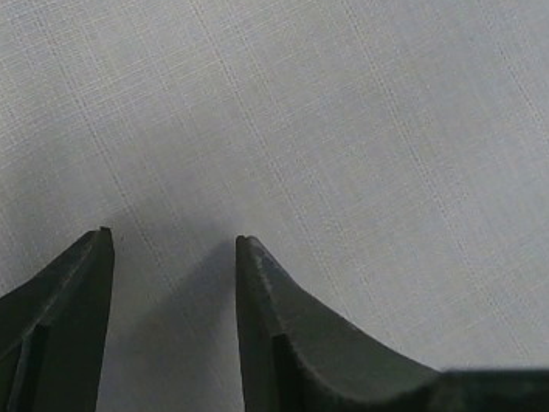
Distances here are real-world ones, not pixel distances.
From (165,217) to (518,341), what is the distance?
107mm

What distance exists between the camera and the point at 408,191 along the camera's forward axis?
0.17m

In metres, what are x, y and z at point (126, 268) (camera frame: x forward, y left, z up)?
(0.152, 0.038, -0.016)

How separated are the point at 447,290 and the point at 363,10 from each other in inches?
3.18

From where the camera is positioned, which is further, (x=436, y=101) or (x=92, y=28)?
(x=436, y=101)

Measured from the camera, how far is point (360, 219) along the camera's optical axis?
0.551 feet

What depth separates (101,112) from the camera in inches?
5.80

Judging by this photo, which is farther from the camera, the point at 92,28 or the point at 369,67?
the point at 369,67

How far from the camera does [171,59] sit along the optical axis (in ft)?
0.49

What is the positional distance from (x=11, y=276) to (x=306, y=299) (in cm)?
8.1

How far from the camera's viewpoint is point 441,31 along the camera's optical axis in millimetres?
170

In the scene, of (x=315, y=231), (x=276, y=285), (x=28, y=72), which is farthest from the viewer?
(x=315, y=231)

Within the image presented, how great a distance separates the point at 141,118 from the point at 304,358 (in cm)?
9.1

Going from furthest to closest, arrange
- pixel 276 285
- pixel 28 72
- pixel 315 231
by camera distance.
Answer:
pixel 315 231 > pixel 28 72 > pixel 276 285

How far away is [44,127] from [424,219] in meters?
0.10

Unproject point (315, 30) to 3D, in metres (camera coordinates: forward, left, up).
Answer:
(0.161, -0.011, 0.047)

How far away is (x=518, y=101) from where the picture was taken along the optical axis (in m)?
0.18

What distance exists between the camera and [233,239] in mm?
159

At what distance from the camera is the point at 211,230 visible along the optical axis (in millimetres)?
157

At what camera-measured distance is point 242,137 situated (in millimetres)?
157

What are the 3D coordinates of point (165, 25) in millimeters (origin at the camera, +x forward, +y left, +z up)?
(150, 28, 46)

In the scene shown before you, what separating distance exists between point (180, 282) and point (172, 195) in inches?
0.88
